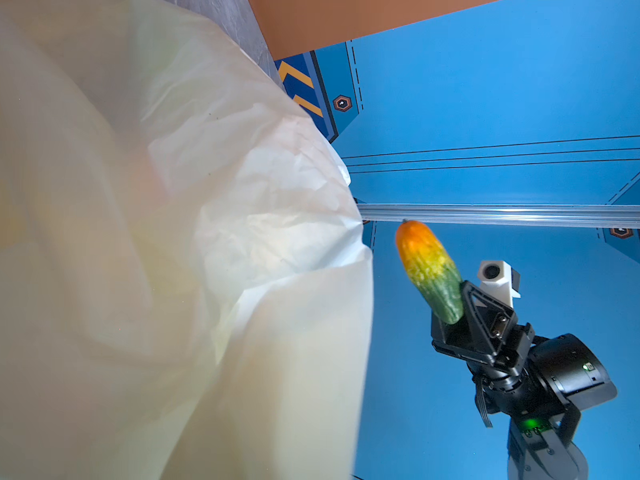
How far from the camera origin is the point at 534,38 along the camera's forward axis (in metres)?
0.50

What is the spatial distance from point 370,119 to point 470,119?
21.7 centimetres

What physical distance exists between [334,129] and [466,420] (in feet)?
2.59

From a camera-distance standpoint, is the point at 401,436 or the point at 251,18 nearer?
the point at 251,18

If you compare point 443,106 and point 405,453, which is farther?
point 405,453

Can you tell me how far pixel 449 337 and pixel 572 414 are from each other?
152mm

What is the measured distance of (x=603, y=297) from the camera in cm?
79.0

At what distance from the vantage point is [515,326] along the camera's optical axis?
36.6 cm

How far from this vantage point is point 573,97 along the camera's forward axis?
0.58 meters

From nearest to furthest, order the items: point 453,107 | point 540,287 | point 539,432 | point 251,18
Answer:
point 539,432 → point 251,18 → point 453,107 → point 540,287

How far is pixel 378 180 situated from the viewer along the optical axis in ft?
2.94

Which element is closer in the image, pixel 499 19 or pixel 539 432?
pixel 539 432

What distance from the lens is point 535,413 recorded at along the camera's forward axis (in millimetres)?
382

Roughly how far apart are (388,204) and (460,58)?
1.676 ft

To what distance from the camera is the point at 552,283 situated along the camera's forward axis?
2.719ft

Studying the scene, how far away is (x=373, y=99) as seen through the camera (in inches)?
24.99

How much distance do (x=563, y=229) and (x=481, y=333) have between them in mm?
749

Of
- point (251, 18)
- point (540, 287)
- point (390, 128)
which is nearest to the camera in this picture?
point (251, 18)

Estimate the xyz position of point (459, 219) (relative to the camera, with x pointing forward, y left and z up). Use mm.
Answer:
(948, -448, 64)

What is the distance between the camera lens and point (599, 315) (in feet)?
2.55

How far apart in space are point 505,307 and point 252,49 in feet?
1.78

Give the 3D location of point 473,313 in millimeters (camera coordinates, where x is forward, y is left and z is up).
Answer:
(338, -173, -79)

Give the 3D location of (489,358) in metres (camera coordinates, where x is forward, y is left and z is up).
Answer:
(0.341, -0.191, -0.127)
